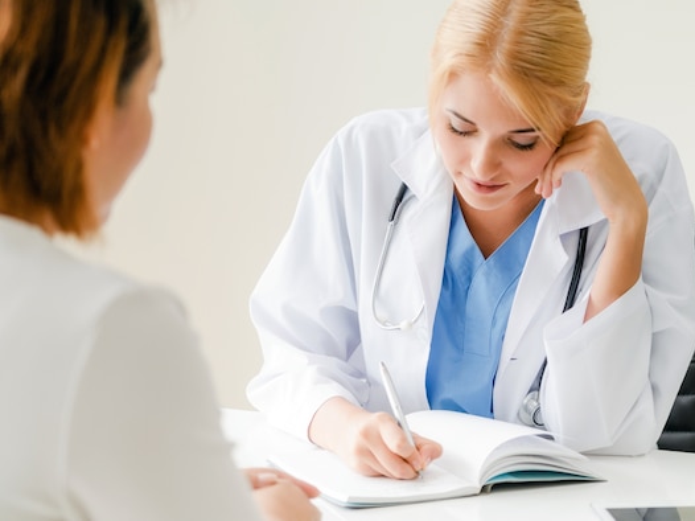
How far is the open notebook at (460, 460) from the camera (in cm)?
156.9
